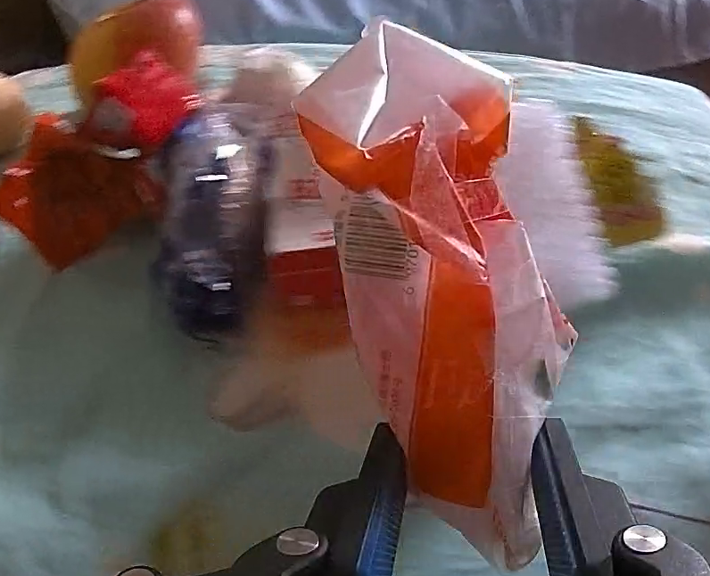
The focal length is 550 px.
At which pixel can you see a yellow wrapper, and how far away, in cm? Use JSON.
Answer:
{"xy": [618, 178], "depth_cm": 20.2}

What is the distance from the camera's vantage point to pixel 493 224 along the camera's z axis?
108 mm

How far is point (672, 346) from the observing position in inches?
7.64

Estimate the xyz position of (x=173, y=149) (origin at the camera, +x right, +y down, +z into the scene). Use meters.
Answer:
(-0.079, -0.058, 0.221)

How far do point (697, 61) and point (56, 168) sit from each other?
1270mm

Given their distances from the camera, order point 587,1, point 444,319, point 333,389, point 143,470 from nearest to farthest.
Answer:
point 444,319 < point 143,470 < point 333,389 < point 587,1

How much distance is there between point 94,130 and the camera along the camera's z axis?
22.3 cm

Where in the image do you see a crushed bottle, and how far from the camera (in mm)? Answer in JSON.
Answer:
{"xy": [212, 214], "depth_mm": 207}

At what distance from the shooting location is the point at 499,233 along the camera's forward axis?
0.354ft

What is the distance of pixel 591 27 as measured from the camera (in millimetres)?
710

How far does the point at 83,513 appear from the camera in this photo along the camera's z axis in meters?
0.157

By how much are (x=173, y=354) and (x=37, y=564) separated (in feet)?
0.313

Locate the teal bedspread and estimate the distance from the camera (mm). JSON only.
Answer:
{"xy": [16, 490], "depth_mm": 161}

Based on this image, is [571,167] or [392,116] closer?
[392,116]

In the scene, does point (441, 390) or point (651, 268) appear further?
point (651, 268)

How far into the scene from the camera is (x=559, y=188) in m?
0.171

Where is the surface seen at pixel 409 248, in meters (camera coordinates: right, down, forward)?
(0.011, -0.008, 0.106)

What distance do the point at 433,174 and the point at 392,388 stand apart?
4.4 cm

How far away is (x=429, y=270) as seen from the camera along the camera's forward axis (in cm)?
10.4

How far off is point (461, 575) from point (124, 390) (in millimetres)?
134
